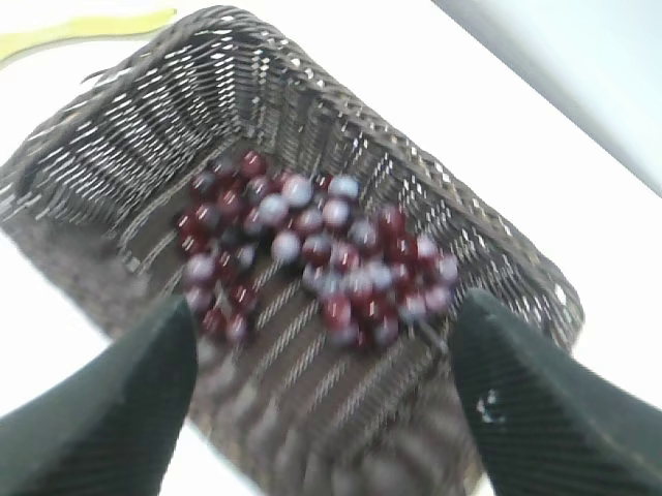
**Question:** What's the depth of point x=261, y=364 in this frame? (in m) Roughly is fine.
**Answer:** About 0.34 m.

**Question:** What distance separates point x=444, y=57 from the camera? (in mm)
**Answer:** It's 418 mm away.

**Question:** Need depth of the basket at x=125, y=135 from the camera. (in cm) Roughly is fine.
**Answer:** The camera is 32 cm from the basket at x=125, y=135.

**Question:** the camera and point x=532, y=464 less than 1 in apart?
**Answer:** No

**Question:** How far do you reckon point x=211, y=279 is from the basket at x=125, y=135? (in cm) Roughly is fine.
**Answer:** roughly 11 cm

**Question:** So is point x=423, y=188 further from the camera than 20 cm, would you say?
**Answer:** Yes

